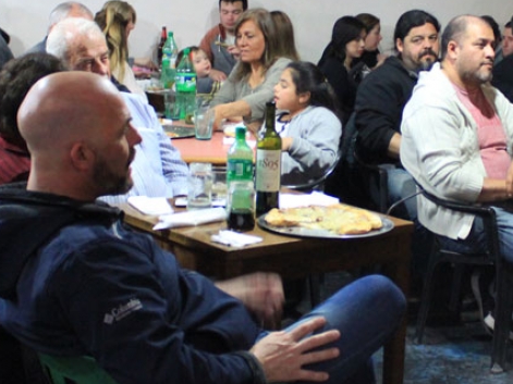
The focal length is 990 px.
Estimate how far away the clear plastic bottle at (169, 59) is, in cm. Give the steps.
Edges: (170, 30), (166, 89)
Actual size ≈ 39.9 cm
Size in the image = √((170 − 166)² + (89 − 30)²) = 59 px
Distance = focal length × actual size / size in the image = 990 × 39.9 / 59 = 669.5 cm
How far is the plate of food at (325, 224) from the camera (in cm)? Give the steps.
Edges: (258, 218), (392, 223)
Actual size ≈ 34.5 cm
Size in the image = √((392 − 258)² + (223 − 218)²) = 134 px
Distance = focal length × actual size / size in the image = 990 × 34.5 / 134 = 254.9 cm
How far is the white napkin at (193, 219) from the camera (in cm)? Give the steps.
Edges: (155, 224), (226, 216)
Actual size ≈ 18.5 cm
Size in the image = √((226 − 155)² + (224 − 216)²) = 71 px
Distance = focal length × actual size / size in the image = 990 × 18.5 / 71 = 258.0 cm
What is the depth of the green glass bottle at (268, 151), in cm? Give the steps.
Edges: (270, 101), (267, 212)
Actual size ≈ 30.1 cm
Size in the image = √((270 − 267)² + (212 − 101)²) = 111 px
Distance = focal length × actual size / size in the image = 990 × 30.1 / 111 = 268.5 cm
